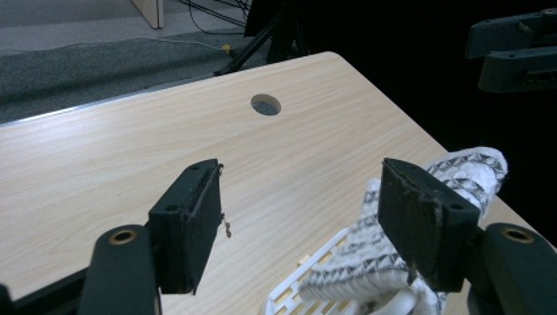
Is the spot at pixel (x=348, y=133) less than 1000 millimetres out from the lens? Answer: yep
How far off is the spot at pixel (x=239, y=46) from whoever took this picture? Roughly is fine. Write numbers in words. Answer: one thousand five hundred ninety-nine millimetres
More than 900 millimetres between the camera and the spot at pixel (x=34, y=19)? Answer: yep
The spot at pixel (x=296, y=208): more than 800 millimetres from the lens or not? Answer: nope
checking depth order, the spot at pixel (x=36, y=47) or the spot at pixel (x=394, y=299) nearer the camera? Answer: the spot at pixel (x=394, y=299)
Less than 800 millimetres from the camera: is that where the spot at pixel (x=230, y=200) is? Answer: yep
